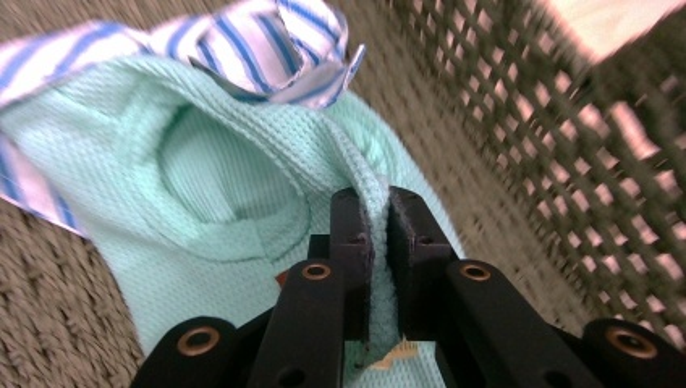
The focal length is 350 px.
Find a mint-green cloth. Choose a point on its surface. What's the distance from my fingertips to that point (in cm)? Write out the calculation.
Where the fingertips would meet: pixel (373, 217), depth ≈ 11.4 cm
Mint-green cloth: pixel (196, 175), depth ≈ 12.8 cm
Forward = object depth − fingertip depth = 12.8 − 11.4 = 1.4 cm
Right of the fingertips ≈ -6.3 cm
Down from the fingertips ≈ -1.4 cm
Straight-line distance = √(forward² + right² + down²) = √(1.4² + (-6.3)² + (-1.4)²) = 6.6 cm
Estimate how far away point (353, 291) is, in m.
0.08
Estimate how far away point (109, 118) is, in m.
0.11
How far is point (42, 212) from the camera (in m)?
0.13
